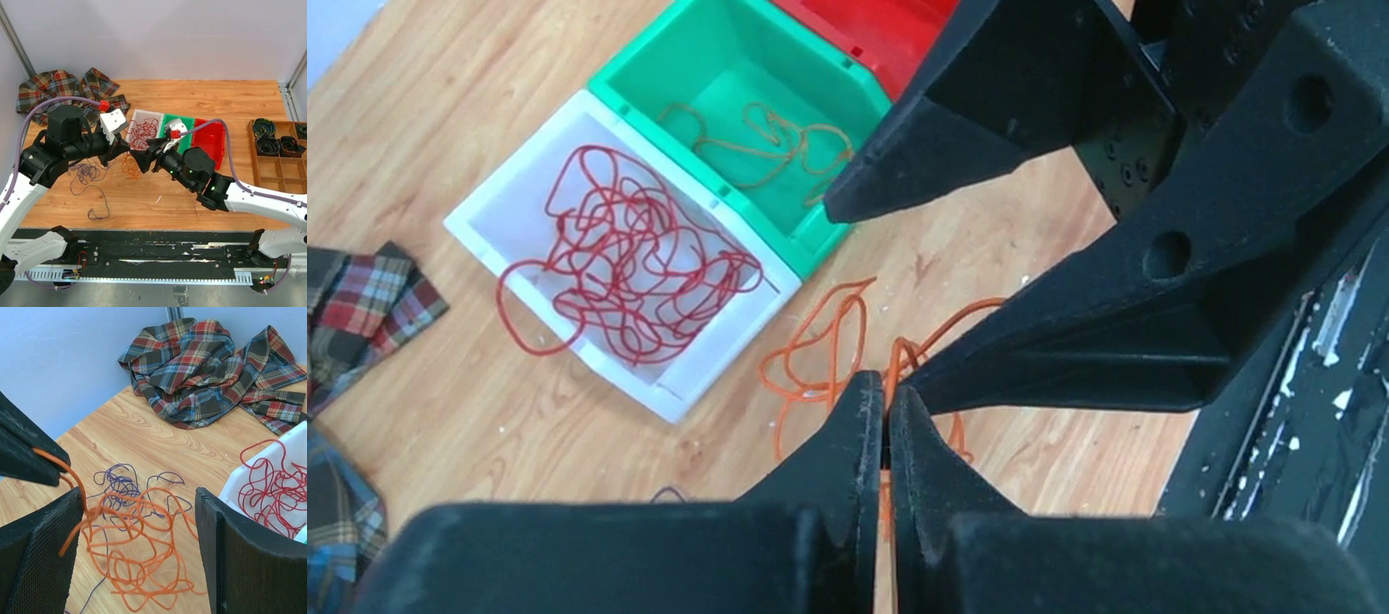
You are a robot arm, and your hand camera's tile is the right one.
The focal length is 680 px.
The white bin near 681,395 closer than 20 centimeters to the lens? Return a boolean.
false
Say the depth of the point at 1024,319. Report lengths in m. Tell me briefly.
The z-distance from the camera to the point at 1024,319 is 0.138 meters.
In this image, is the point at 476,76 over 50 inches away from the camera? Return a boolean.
false
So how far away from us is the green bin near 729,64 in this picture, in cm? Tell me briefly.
The estimated depth of the green bin near 729,64 from the camera is 51.9 centimeters.
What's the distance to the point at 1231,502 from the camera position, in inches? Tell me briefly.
The point at 1231,502 is at a depth of 16.0 inches.
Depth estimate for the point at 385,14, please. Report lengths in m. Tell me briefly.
The camera is separated from the point at 385,14 by 0.579 meters.
